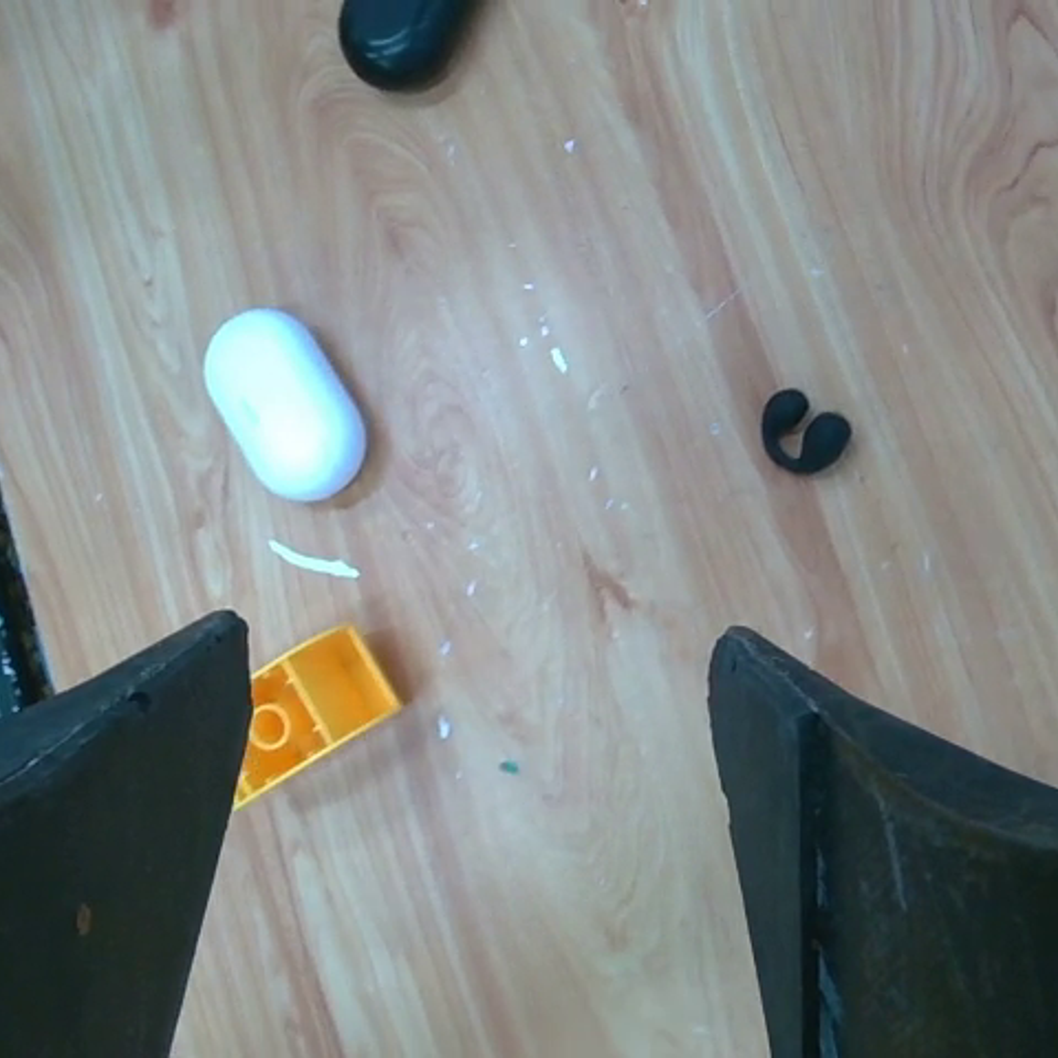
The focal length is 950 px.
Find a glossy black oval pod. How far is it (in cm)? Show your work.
Pixel: (384, 54)
Endpoints: (340, 45), (455, 45)
Size in pixels = 455 - 340 = 115 px
Physical size ≈ 3.7 cm
Depth = focal length * physical size / size in pixels = 950 * 3.7 / 115 = 30.6 cm
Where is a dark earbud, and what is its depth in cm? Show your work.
Pixel: (825, 435)
Endpoints: (762, 413), (839, 457)
Size in pixels = sqrt((839 - 762)^2 + (457 - 413)^2) = 89 px
Physical size ≈ 2.6 cm
Depth = focal length * physical size / size in pixels = 950 * 2.6 / 89 = 27.8 cm
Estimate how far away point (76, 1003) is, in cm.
8.9
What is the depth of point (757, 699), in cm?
11.5
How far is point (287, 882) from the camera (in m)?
0.320
